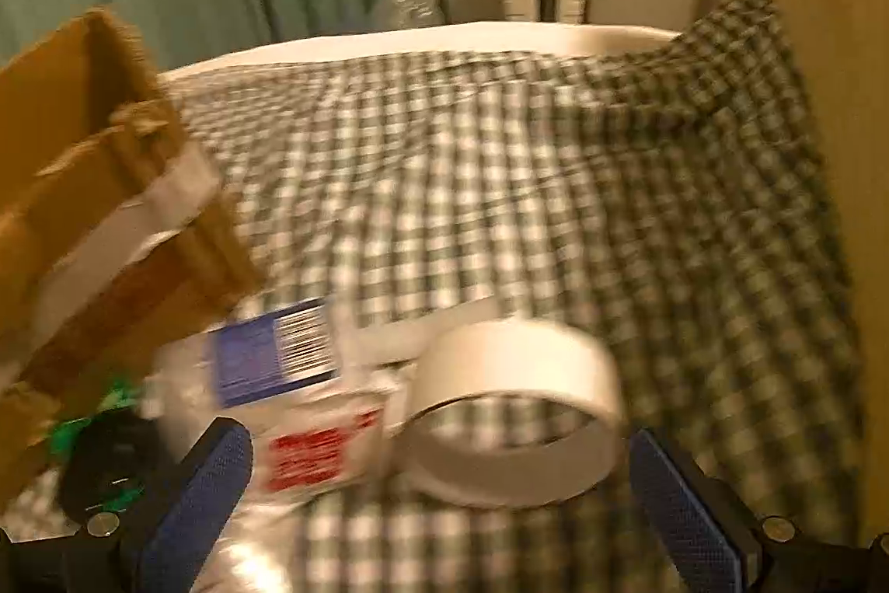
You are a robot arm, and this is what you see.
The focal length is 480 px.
From this photo, how wide is the tape roll seen at (552, 362)? A rough figure will do. Answer: 7 cm
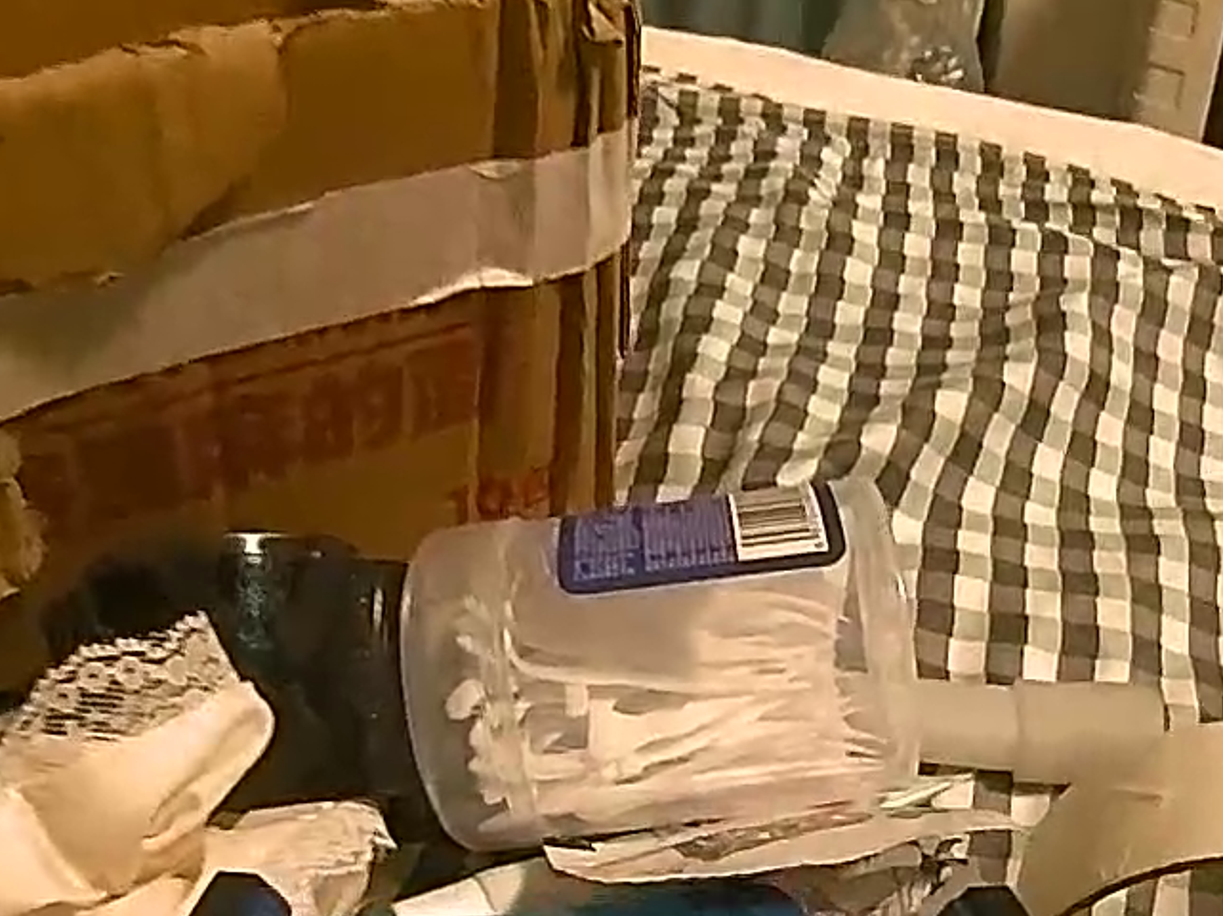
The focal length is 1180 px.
From this photo, how wide is the cotton swab jar seen at (695, 657)? A rough figure will do. Answer: 6 cm
